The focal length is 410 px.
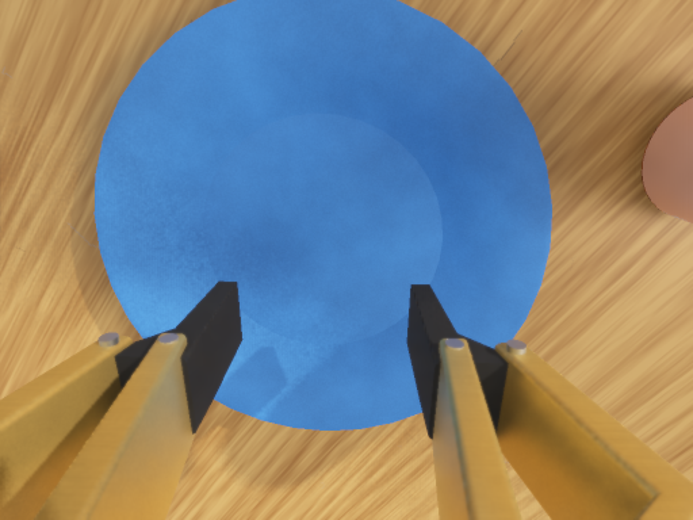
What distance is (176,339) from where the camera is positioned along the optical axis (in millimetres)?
100

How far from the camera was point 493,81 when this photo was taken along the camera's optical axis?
15.1 centimetres

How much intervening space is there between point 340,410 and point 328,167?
0.398 ft

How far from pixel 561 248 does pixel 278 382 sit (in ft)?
0.498

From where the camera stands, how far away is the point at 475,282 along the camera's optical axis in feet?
0.610

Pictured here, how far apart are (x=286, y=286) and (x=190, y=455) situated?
0.429 feet

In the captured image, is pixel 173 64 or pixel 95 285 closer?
pixel 173 64

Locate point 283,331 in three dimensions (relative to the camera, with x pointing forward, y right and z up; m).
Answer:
(0.208, -0.032, -0.036)

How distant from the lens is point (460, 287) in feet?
0.621

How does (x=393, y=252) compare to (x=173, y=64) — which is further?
(x=393, y=252)

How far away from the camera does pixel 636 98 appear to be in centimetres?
16.7

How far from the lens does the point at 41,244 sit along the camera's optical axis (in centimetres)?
20.3

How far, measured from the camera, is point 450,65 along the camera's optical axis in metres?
0.152

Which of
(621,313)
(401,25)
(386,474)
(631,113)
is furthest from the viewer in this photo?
(386,474)

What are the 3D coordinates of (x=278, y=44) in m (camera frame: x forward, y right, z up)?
(0.155, -0.026, 0.082)

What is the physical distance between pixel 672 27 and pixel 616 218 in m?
0.076

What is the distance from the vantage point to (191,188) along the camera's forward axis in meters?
0.183

